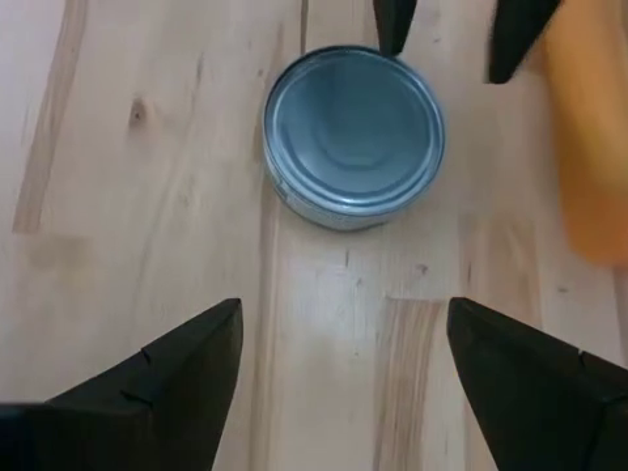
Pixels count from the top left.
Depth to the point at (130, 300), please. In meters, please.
~0.195 meters.
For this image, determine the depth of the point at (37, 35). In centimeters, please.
~22.1 centimeters.
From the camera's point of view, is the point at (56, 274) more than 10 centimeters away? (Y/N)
Y.
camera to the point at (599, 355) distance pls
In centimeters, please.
~21.9 centimeters.
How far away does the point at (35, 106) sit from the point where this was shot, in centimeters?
~21.1 centimeters.
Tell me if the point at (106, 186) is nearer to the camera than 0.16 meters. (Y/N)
N.
